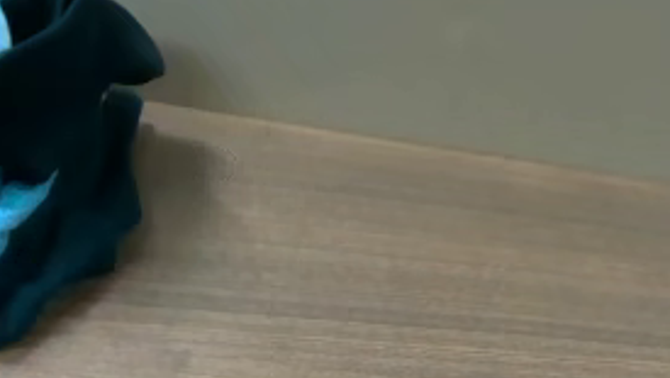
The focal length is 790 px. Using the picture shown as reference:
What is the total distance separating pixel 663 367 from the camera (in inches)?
15.82

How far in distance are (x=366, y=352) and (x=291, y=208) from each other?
0.476 feet

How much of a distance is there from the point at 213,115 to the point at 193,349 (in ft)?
0.90

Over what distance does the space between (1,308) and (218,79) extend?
292mm

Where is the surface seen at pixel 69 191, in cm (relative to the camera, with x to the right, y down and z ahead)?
(-13.4, 0.2, 44.8)

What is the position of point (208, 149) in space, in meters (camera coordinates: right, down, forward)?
(-0.083, -0.026, 0.579)

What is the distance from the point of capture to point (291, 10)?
0.59m

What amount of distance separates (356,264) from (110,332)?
0.14 m

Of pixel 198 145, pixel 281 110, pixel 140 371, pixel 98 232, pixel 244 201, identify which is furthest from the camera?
pixel 281 110

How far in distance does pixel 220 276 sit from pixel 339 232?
0.08m

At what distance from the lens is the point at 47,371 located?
36.9 cm

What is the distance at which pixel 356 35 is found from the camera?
0.60 m

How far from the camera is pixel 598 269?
485 millimetres

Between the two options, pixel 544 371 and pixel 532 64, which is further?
pixel 532 64

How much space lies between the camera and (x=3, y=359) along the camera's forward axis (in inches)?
14.72

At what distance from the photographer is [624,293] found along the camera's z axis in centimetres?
46.4

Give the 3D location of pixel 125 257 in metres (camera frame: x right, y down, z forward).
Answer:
(-0.108, 0.037, 0.453)

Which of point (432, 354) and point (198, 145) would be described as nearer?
point (432, 354)

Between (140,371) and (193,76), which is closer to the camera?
(140,371)

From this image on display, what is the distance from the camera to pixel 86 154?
457mm

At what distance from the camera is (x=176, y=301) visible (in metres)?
0.42

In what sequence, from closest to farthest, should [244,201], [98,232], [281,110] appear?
[98,232], [244,201], [281,110]

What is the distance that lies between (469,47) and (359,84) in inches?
3.46
